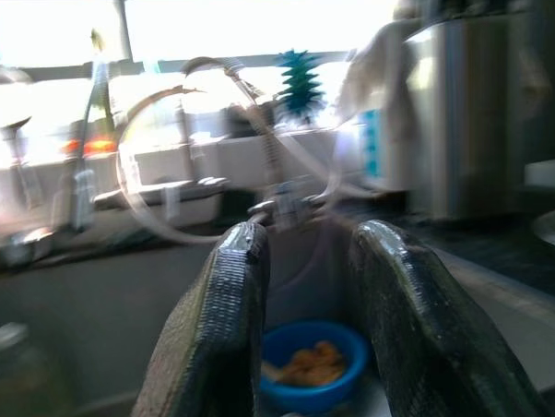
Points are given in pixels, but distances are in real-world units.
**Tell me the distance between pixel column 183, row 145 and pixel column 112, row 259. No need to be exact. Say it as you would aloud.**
nineteen centimetres

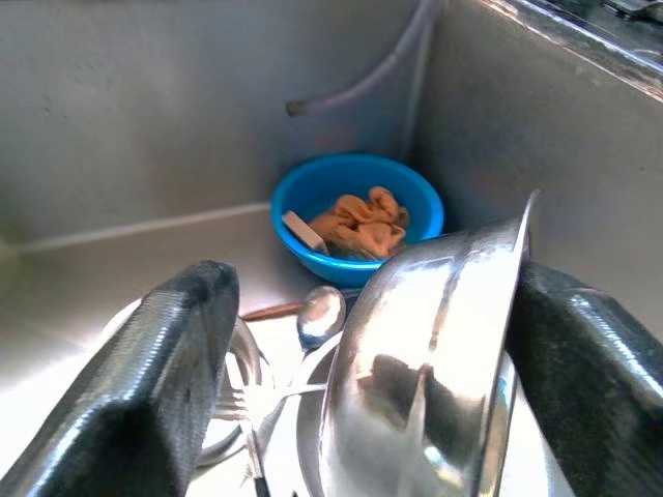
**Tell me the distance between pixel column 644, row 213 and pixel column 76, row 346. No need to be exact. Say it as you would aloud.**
forty-two centimetres

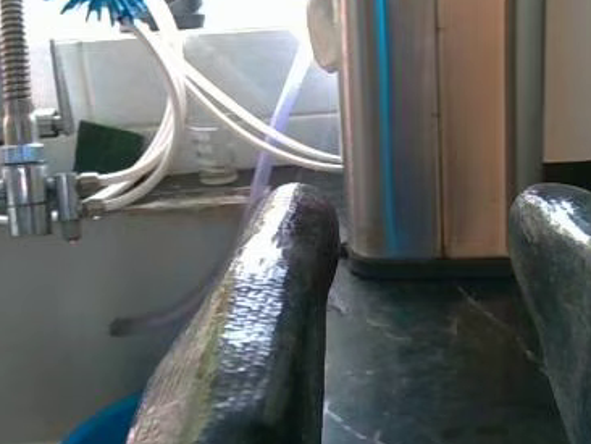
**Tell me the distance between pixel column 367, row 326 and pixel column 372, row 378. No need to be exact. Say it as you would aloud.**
four centimetres

